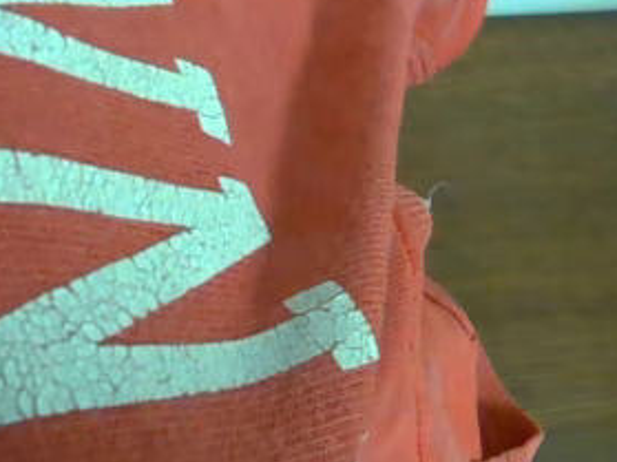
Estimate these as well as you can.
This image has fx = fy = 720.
Taking depth into account, the surface at (x=469, y=63) and the surface at (x=558, y=381) are 11.9 centimeters apart.
The estimated distance from the surface at (x=542, y=270) to the surface at (x=489, y=217) is 2.6 centimeters.
The depth of the surface at (x=558, y=381) is 25.9 centimeters.
Measured from the camera, the surface at (x=531, y=237) is 27.0 centimeters away.
The surface at (x=32, y=403) sits 6.7 centimeters from the camera.
The image puts the surface at (x=469, y=63) at a depth of 28.2 centimeters.
The actual distance between the surface at (x=32, y=403) and the surface at (x=615, y=438) is close to 23.9 centimeters.
